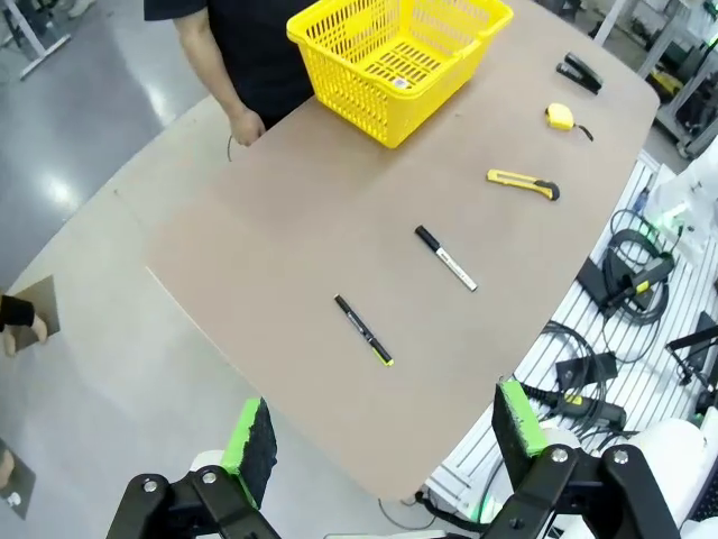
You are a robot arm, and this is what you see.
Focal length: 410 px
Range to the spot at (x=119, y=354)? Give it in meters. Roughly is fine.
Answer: 1.43 m
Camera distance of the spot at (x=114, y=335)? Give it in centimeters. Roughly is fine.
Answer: 145 cm
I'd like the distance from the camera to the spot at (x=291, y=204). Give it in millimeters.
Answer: 671 mm
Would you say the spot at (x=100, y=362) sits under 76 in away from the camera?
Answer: Yes
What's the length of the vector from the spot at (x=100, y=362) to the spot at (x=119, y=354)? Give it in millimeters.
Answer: 103 mm
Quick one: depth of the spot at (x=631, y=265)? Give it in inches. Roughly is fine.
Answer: 32 in
